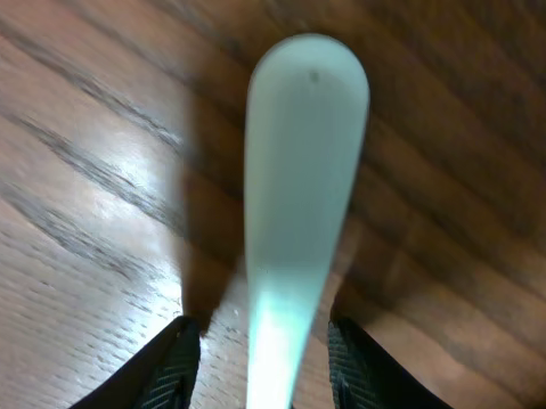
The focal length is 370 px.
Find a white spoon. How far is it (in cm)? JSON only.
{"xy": [308, 87], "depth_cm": 6.7}
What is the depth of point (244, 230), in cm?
8.7
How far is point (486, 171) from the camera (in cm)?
8.1
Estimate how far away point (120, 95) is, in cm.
7.4
